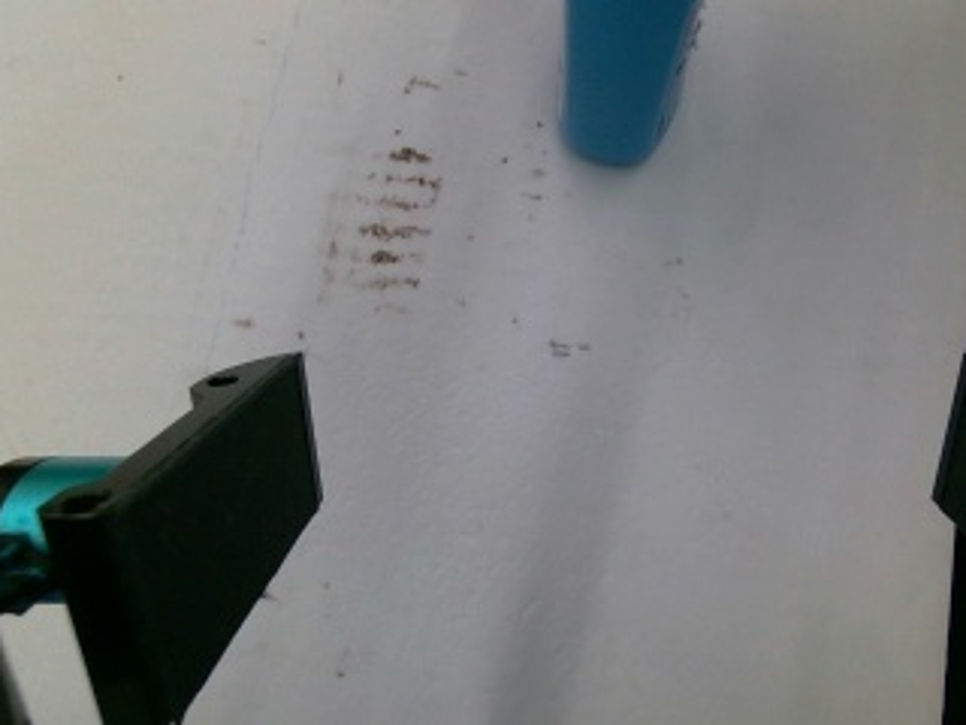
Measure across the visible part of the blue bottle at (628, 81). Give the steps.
Real size ≈ 4.0 cm
Edge pixels: (565, 78), (679, 84)
Size in the image = sqrt((679 - 565)^2 + (84 - 78)^2) = 114 px
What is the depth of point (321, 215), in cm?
26.7
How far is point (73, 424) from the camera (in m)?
0.250
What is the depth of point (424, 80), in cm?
27.9
